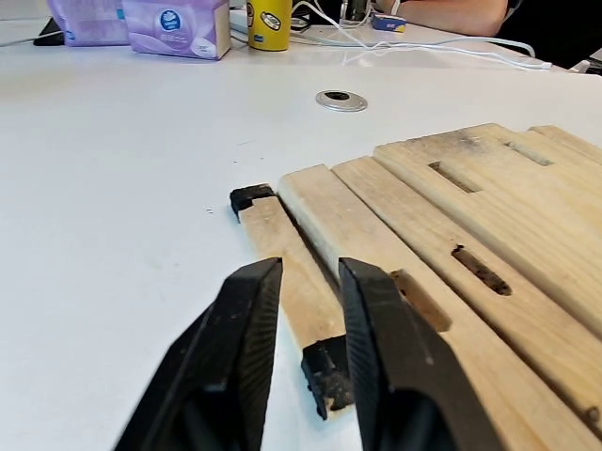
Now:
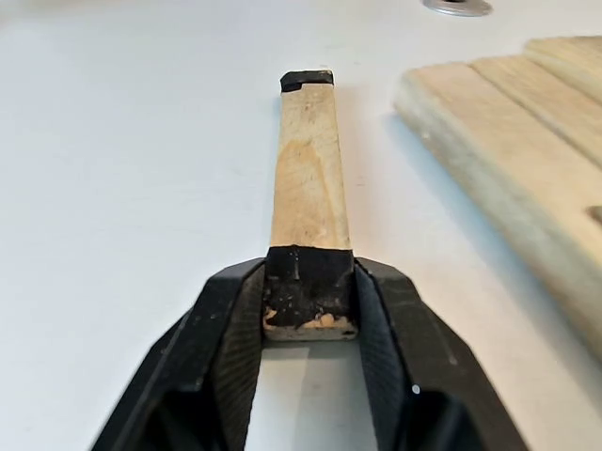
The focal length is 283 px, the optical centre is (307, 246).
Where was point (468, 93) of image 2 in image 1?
[326, 193]
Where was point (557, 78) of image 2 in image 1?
[391, 175]
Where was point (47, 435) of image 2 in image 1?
out of view
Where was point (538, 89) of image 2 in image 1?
[375, 186]
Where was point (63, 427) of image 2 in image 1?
out of view
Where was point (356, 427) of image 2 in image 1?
out of view
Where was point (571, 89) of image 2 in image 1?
[399, 184]
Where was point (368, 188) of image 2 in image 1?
hidden
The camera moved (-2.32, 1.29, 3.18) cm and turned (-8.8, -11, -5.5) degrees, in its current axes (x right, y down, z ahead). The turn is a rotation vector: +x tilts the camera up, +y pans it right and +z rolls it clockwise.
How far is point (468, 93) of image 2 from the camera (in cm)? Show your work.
Same point in image 1: (326, 193)
Lens distortion: small
Corrected for the turn = (326, 193) rotated by (8.8, 11, 5.5) degrees = (392, 149)
Parallax in x = 392 − 468 = -76 px
Pixels from centre = 392 − 307 = 85 px
Depth = (focal length × move right − pixels from centre × move ahead) ÷ parallax = (283 × (-2.32) − 85 × 3.18) ÷ (-76) = (-656.56 − 270.3) ÷ (-76) = -926.86 ÷ (-76) = 12.2 cm
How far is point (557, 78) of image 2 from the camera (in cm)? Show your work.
Same point in image 1: (391, 175)
Lens distortion: small
Corrected for the turn = (391, 175) rotated by (8.8, 11, 5.5) degrees = (471, 131)
Parallax in x = 471 − 557 = -86 px
Pixels from centre = 471 − 307 = 164 px
Depth = (focal length × move right − pixels from centre × move ahead) ÷ parallax = (283 × (-2.32) − 164 × 3.18) ÷ (-86) = (-656.56 − 521.52) ÷ (-86) = -1178.08 ÷ (-86) = 13.7 cm
